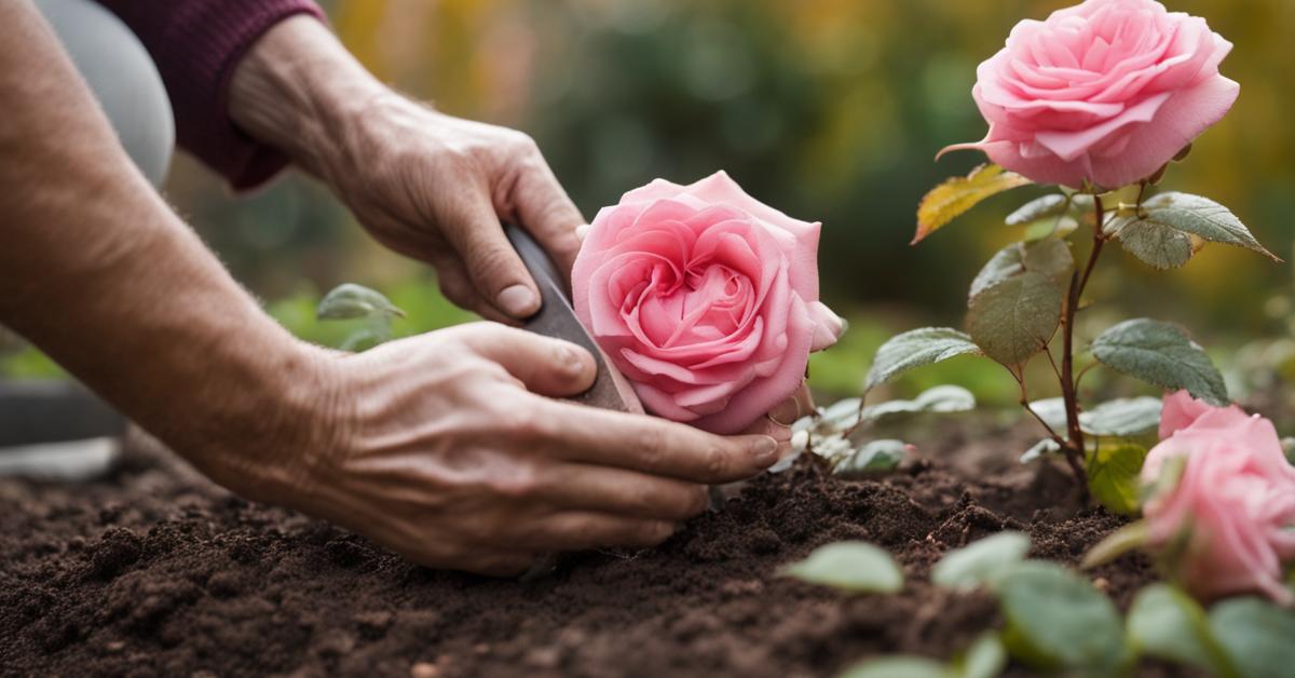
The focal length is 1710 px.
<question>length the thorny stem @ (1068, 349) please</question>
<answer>about 11.0 cm</answer>
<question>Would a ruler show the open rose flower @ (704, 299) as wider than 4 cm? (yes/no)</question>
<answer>yes</answer>
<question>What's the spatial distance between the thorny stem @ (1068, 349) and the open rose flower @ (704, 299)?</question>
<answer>about 13.8 cm</answer>
